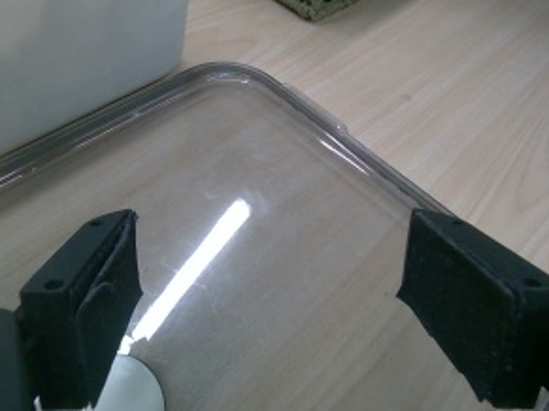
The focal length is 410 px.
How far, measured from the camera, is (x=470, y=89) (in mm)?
257

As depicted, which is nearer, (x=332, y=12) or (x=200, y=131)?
(x=200, y=131)

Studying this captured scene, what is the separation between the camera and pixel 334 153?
201 mm

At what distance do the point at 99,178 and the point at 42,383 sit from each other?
11.4 cm

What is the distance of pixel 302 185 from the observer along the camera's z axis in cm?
18.5

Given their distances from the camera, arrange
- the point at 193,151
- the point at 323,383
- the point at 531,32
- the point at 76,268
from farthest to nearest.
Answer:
1. the point at 531,32
2. the point at 193,151
3. the point at 323,383
4. the point at 76,268

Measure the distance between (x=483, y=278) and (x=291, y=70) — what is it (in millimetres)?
183

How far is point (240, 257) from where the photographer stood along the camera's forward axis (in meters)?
0.158

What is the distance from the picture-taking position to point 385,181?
0.197 m

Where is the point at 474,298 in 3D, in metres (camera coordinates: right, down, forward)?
(0.036, 0.017, 0.078)

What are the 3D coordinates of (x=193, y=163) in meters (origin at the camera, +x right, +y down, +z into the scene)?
(-0.036, -0.019, 0.179)

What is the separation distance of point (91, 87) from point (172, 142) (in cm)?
4.1

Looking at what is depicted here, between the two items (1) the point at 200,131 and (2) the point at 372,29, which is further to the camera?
(2) the point at 372,29

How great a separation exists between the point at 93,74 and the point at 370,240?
13.5cm

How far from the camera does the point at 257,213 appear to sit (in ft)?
0.561

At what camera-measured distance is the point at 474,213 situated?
19.9 centimetres

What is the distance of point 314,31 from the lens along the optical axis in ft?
0.851

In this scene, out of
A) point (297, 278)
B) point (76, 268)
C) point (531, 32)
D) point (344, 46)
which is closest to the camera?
point (76, 268)

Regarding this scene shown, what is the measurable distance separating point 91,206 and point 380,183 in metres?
0.128

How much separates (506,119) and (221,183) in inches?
6.89

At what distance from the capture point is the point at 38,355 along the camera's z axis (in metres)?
0.061

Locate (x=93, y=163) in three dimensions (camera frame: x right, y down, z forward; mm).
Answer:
(-77, -18, 167)
